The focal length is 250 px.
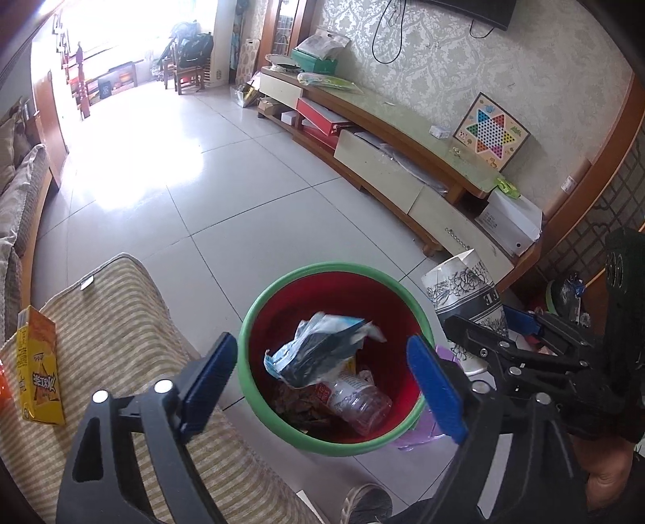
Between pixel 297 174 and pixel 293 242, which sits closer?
pixel 293 242

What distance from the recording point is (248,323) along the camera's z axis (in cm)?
26.7

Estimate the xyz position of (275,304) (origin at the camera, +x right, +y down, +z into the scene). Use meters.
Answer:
(-0.064, 0.043, 0.324)

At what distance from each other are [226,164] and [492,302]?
4.274ft

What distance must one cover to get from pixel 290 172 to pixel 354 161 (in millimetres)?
329

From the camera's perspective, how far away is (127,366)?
7.28 inches

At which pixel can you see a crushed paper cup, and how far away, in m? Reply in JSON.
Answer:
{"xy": [464, 290], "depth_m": 0.149}

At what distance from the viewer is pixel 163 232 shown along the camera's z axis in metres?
0.82

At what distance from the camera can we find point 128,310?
0.22 m

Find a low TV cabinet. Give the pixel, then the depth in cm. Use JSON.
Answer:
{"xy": [403, 145], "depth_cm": 85.7}

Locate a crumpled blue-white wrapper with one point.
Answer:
(323,347)

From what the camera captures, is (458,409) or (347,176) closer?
(458,409)

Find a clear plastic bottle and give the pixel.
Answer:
(359,399)

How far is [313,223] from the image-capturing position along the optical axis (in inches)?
39.09

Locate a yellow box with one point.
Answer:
(38, 371)

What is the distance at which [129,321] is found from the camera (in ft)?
0.69

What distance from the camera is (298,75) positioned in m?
1.01

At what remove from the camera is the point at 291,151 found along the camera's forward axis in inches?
51.14

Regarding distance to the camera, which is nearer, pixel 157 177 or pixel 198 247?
pixel 198 247

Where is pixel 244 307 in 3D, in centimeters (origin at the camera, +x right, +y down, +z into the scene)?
(-24.1, 11.1, 73.3)

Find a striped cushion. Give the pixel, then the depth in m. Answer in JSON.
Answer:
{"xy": [121, 323], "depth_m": 0.207}

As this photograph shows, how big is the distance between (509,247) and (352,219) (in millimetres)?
676

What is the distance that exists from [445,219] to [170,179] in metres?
1.28
